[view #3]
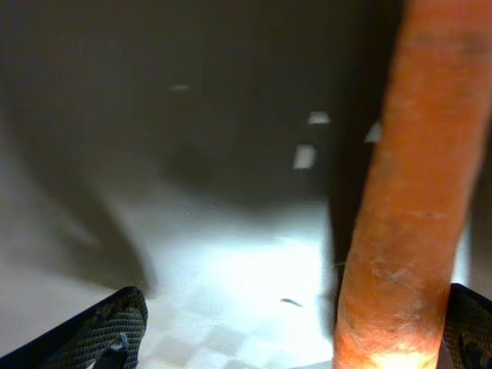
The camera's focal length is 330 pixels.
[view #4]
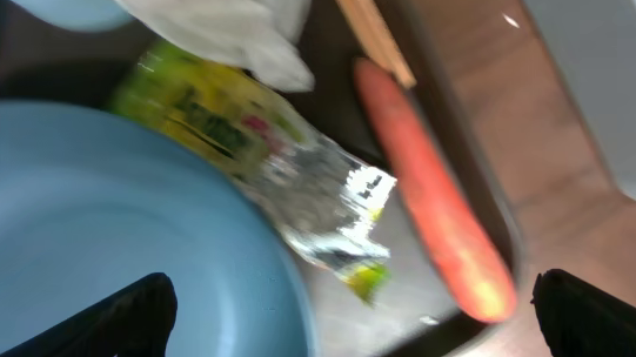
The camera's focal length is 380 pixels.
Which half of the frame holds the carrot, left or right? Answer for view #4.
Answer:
right
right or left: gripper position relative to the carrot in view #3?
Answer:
left
